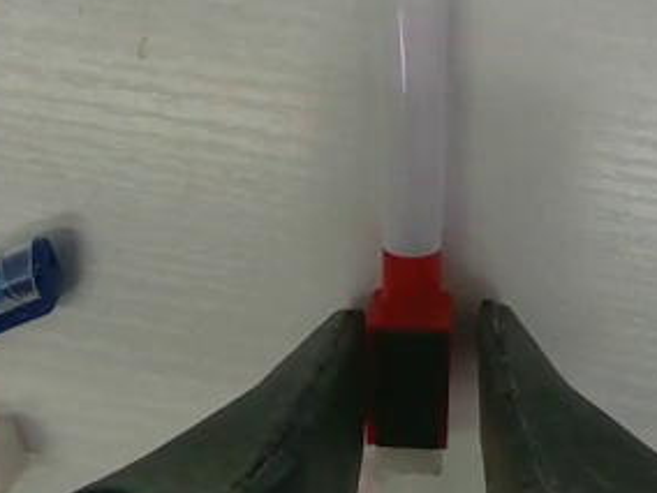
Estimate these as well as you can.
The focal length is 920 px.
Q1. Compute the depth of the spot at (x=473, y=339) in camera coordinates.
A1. It's about 15.3 cm away.

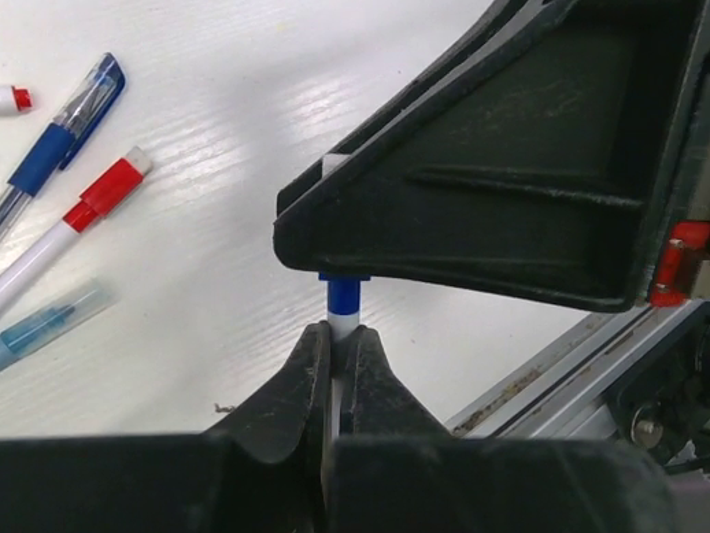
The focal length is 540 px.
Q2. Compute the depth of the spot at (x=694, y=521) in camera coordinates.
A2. It's about 37.8 cm away.

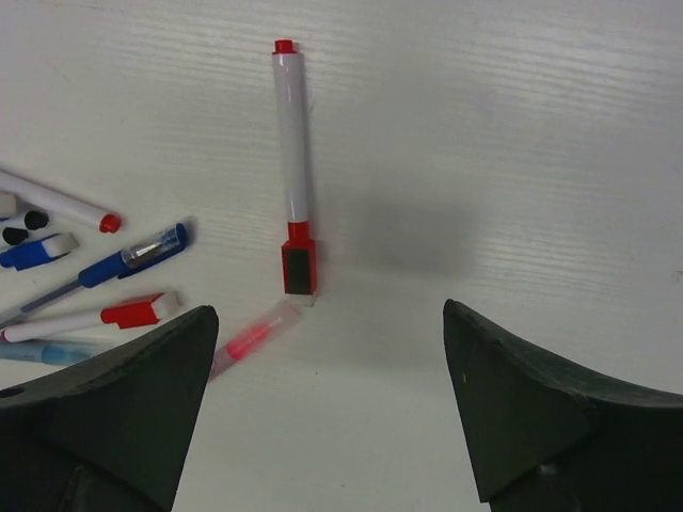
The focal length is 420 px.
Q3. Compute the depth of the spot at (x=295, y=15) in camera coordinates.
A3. It's about 16.3 cm away.

